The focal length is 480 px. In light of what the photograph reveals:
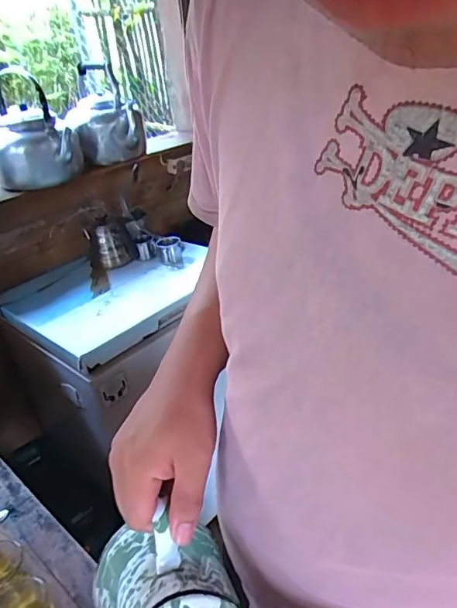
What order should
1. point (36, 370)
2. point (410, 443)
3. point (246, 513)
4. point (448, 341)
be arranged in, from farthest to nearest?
point (36, 370)
point (246, 513)
point (410, 443)
point (448, 341)

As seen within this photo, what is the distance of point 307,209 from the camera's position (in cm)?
25.2

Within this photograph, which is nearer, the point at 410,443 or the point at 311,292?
the point at 410,443

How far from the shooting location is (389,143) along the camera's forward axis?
202mm

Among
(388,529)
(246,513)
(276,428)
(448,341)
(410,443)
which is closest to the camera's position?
(448,341)

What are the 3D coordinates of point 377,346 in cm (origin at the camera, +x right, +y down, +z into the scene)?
(7.2, 2.1, 22.9)

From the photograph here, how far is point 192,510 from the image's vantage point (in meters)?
0.35

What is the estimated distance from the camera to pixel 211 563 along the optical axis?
389 mm

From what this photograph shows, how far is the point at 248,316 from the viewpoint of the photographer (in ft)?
1.03

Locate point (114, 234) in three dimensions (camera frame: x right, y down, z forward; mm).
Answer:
(-328, -199, 1363)

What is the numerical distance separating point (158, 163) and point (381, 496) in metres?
1.54

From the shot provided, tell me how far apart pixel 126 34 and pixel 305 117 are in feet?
8.77

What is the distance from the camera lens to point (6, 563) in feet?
1.95

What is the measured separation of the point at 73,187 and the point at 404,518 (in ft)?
4.42

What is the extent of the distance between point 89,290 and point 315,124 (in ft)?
3.68

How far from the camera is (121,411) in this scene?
1.12 meters

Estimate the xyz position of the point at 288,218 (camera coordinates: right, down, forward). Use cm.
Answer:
(3.3, -4.7, 26.4)

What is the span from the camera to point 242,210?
301mm

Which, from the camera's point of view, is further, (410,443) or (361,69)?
(410,443)

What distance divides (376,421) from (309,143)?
145mm

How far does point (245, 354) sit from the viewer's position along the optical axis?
0.33 meters

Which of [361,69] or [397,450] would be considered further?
[397,450]

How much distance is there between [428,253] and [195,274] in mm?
1168
